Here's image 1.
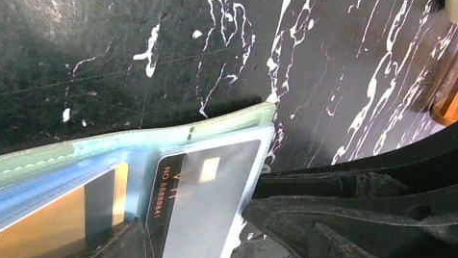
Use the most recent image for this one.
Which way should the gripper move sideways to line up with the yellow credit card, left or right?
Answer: left
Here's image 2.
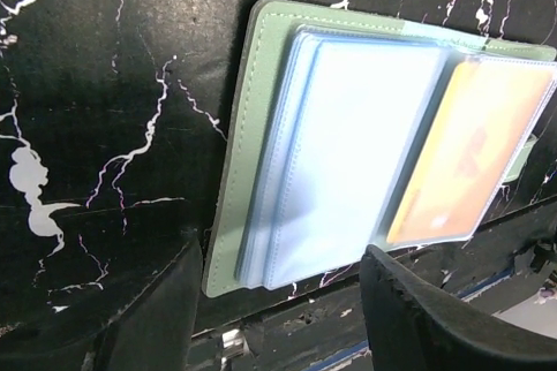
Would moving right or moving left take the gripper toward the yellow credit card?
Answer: right
